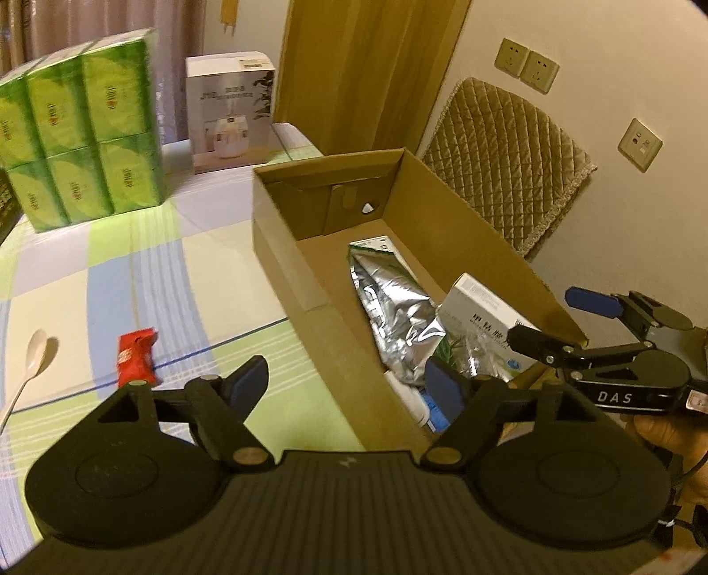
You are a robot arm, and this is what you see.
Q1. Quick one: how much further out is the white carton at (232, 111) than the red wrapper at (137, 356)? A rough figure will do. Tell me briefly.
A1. Estimated 159 mm.

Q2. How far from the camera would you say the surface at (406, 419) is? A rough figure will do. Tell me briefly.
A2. That's 192 mm.

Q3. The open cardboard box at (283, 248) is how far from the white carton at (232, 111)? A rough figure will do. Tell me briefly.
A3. Roughly 293 mm.

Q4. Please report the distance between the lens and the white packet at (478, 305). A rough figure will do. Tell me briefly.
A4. It's about 306 mm away.

